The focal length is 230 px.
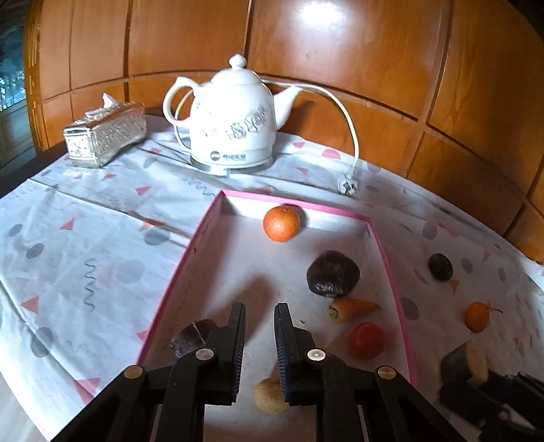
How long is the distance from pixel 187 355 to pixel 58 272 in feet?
0.716

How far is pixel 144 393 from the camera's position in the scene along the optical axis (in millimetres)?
51

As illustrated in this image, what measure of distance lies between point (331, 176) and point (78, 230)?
0.412 m

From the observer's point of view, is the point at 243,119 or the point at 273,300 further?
the point at 243,119

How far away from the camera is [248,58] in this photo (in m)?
0.408

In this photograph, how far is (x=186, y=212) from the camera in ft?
0.885

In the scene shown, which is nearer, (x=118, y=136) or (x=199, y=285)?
(x=199, y=285)

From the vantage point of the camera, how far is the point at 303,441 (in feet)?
0.323

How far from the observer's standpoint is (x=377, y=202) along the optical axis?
0.375m

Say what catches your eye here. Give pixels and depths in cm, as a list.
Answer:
- white ceramic kettle (233, 124): 32.2 cm
- mandarin (282, 223): 23.5 cm
- small carrot (353, 308): 17.4 cm
- red tomato (367, 340): 14.9 cm
- small tan fruit (269, 395): 10.8 cm
- silver tissue box (105, 136): 34.4 cm

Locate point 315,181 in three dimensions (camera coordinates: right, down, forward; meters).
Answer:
(0.074, -0.067, 0.385)

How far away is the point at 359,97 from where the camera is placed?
1.296 feet

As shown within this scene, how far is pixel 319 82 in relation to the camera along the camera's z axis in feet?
1.323

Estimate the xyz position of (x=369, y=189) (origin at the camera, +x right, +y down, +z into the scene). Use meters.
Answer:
(0.182, -0.063, 0.410)

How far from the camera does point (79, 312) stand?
140 mm

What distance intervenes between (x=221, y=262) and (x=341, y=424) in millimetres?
185

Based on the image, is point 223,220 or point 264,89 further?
point 264,89

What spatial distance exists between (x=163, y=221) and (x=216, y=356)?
216 millimetres
